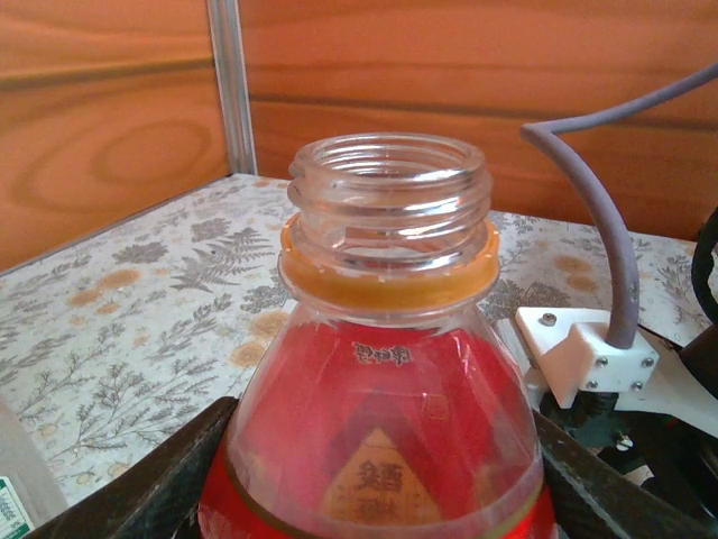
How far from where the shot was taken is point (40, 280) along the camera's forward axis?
45.9cm

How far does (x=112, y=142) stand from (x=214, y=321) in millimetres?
378

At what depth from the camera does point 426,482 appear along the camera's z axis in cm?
6.7

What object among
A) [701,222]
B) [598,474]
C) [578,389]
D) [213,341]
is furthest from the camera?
[701,222]

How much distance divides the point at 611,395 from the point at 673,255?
0.460 metres

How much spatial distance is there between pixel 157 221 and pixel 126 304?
21.0 cm

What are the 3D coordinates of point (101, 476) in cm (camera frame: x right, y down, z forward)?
(-15.3, 12.4, 25.7)

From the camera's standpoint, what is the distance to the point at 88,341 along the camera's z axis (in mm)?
368

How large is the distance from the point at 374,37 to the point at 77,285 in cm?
50.7

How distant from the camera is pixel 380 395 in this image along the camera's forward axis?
2.84 inches

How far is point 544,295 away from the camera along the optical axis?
424mm

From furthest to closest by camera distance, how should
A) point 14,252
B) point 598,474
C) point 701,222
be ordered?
point 701,222, point 14,252, point 598,474

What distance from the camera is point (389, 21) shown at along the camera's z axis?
615 millimetres

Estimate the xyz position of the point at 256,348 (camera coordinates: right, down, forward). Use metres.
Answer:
(-0.085, 0.066, 0.360)

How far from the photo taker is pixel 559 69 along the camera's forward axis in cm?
55.1

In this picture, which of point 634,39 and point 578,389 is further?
point 634,39

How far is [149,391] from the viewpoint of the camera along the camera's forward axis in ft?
1.042

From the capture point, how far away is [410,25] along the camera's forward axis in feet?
1.986

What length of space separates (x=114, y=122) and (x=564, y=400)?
2.179 feet

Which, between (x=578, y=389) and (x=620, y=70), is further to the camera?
(x=620, y=70)

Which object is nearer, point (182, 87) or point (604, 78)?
point (604, 78)

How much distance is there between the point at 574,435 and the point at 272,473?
0.116 m

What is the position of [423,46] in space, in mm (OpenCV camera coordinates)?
(89, -311, 610)
